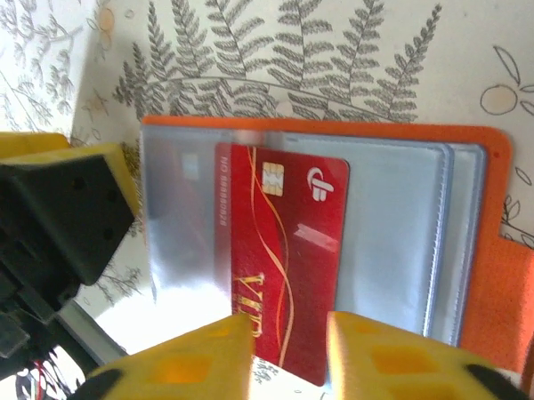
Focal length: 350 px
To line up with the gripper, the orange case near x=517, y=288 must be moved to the left in this image.
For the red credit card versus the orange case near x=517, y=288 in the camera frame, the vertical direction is up.
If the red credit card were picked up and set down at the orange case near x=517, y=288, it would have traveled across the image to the right.
